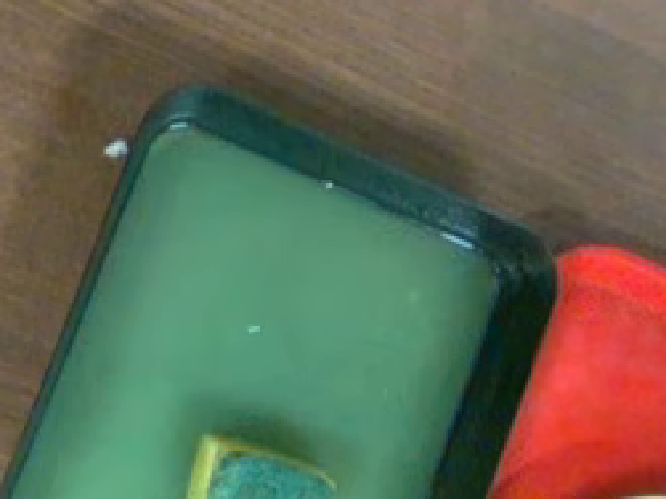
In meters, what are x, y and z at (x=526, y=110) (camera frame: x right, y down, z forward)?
(0.089, -0.065, 0.428)

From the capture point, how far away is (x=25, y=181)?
13.64 inches

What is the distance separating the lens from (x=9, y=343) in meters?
0.338

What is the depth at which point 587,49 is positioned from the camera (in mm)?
442

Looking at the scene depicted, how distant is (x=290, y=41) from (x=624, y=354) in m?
0.216

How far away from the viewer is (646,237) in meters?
0.444

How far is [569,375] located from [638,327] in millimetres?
43

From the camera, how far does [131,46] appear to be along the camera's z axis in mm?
367

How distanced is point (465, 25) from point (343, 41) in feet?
0.200

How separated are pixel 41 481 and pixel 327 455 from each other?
123 mm

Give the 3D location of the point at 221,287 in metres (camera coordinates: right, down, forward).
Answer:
(-0.048, 0.017, 0.367)

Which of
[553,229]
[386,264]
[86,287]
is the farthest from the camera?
[553,229]

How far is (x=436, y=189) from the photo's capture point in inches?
14.40

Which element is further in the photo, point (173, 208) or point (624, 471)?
point (624, 471)

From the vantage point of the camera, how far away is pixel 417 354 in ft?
1.296

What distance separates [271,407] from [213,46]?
0.159 meters

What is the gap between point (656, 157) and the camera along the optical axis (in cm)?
45.0

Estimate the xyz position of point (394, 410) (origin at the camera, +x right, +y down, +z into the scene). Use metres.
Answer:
(0.026, 0.072, 0.389)

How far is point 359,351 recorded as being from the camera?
386 millimetres

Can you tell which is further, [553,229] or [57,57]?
[553,229]

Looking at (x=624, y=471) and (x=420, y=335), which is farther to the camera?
(x=624, y=471)

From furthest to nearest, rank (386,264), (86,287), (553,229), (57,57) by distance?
(553,229) → (386,264) → (57,57) → (86,287)

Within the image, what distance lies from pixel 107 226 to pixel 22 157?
50mm
